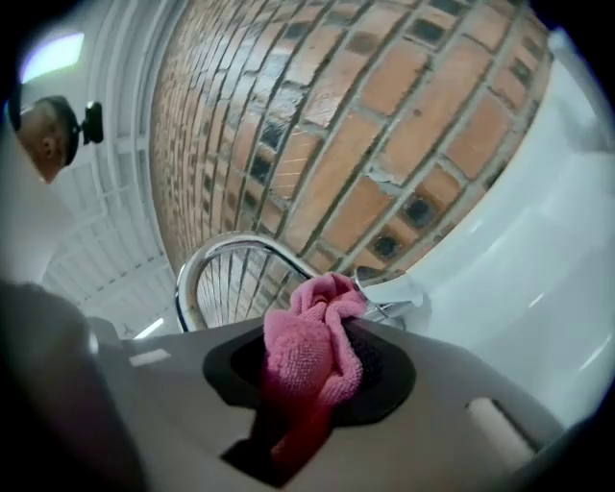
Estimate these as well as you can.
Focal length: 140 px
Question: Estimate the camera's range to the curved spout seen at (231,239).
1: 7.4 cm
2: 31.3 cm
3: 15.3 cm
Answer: 3: 15.3 cm

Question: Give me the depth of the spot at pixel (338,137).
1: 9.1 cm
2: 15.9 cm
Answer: 2: 15.9 cm

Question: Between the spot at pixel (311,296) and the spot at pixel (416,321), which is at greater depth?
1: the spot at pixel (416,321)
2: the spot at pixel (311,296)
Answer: 1: the spot at pixel (416,321)

